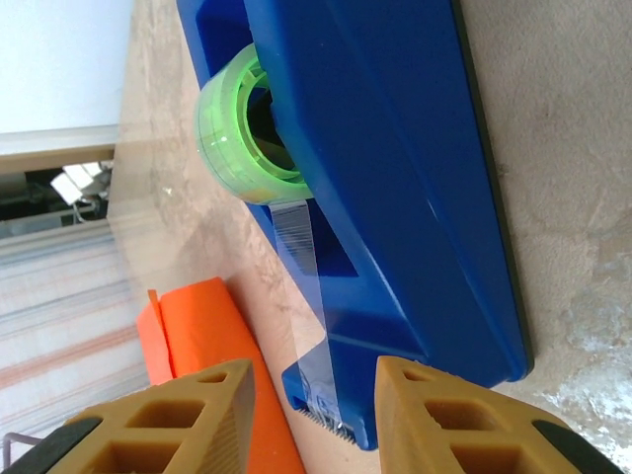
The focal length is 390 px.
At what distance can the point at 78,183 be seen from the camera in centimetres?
297.4

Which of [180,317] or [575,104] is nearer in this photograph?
[575,104]

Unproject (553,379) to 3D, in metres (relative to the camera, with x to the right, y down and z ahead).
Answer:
(0.078, 0.047, 0.125)

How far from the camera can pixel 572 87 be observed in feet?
0.334

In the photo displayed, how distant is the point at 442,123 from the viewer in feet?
0.354

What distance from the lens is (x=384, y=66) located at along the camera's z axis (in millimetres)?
98

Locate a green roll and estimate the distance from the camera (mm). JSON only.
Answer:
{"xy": [237, 138], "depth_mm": 94}

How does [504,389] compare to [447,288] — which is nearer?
[447,288]

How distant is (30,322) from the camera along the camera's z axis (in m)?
0.787

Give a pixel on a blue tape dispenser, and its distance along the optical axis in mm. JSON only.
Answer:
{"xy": [394, 179], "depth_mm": 100}

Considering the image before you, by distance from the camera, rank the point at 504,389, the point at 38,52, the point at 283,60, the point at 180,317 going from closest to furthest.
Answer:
the point at 283,60, the point at 504,389, the point at 180,317, the point at 38,52

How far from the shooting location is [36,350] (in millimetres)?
779

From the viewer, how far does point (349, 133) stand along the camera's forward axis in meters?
0.094

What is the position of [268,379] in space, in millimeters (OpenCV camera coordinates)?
(-37, 118, 315)

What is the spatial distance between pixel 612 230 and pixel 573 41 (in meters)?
0.050

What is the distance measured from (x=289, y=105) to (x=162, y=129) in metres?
0.348

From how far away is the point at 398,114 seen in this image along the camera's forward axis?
100 millimetres
